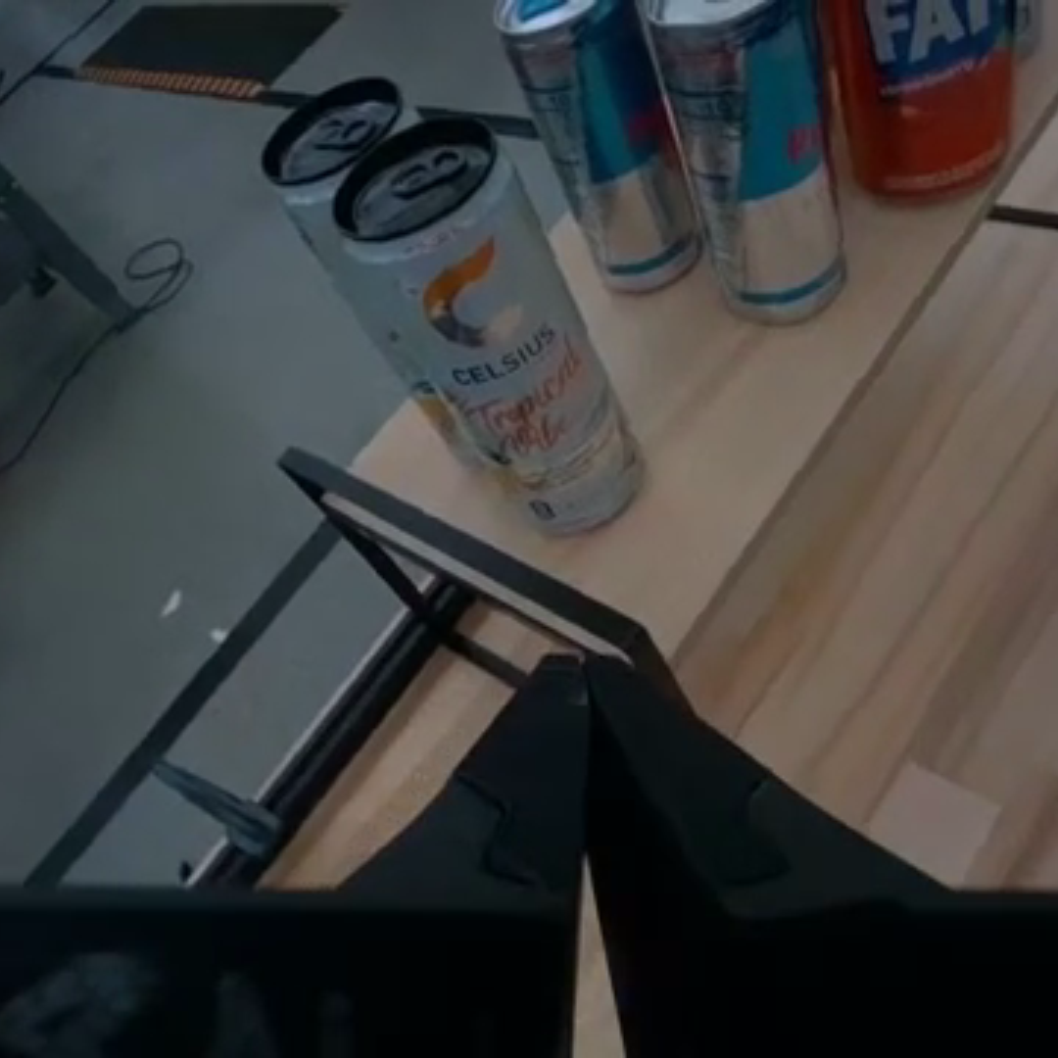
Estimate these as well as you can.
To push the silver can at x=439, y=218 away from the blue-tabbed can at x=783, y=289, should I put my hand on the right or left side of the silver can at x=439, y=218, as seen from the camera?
right

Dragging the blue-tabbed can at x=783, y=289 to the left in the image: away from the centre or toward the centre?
toward the centre

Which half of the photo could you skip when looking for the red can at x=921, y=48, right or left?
left

